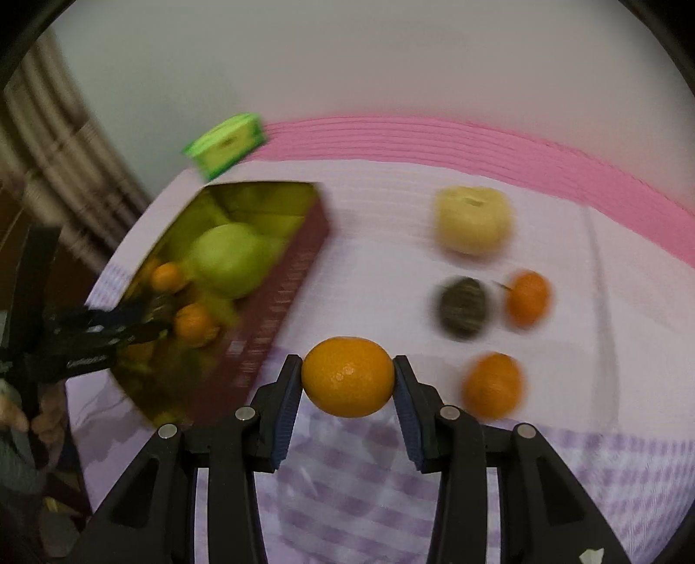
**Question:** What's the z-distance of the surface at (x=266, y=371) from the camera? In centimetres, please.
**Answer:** 19.3 centimetres.

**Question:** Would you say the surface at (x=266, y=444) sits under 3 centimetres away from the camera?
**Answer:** Nope.

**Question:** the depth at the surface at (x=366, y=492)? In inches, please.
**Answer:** 5.3 inches.

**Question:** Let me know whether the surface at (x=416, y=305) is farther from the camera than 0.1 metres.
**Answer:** Yep.

